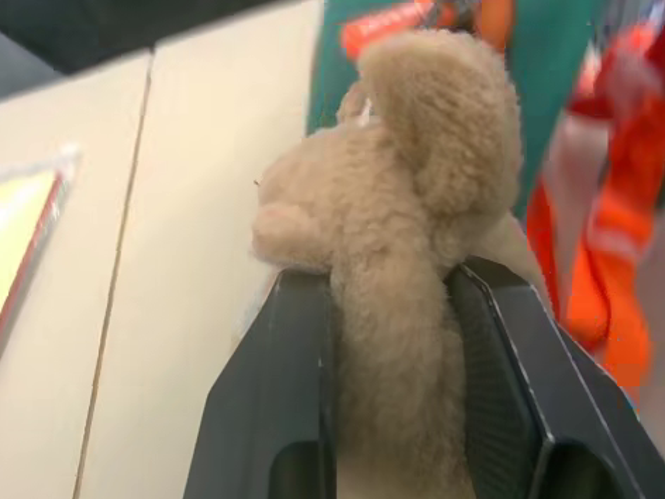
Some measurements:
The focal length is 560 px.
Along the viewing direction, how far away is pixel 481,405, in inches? 2.8 in
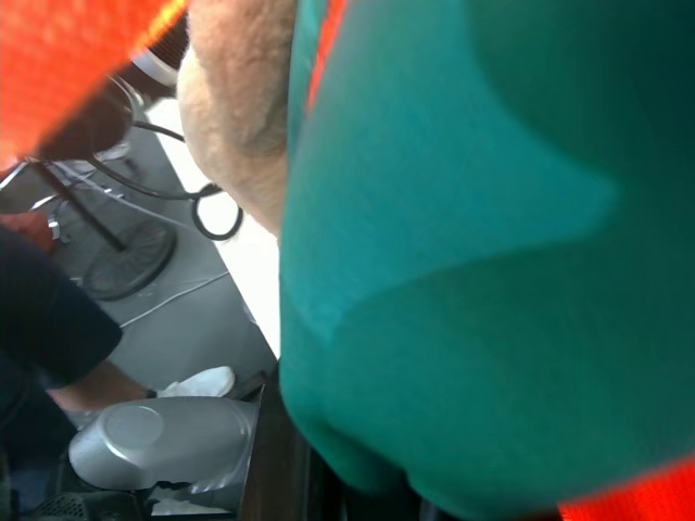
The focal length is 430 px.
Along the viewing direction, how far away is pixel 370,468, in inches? 2.3 in
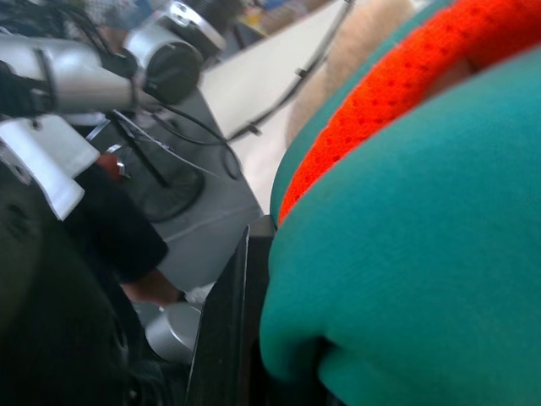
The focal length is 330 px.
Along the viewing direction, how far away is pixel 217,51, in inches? 13.5 in
